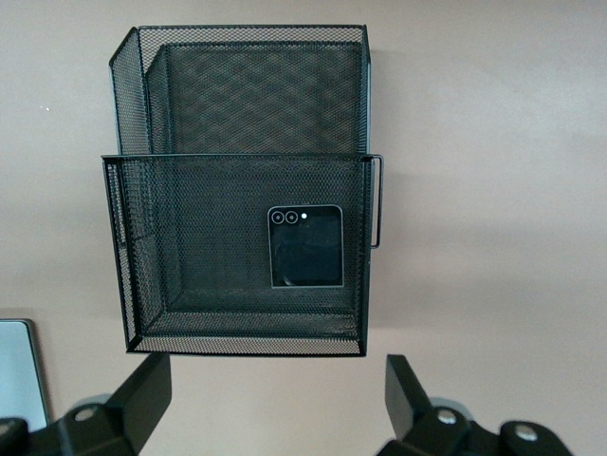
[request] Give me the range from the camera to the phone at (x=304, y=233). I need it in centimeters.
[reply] 35.5 centimeters
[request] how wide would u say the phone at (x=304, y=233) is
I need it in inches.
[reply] 2.8 inches
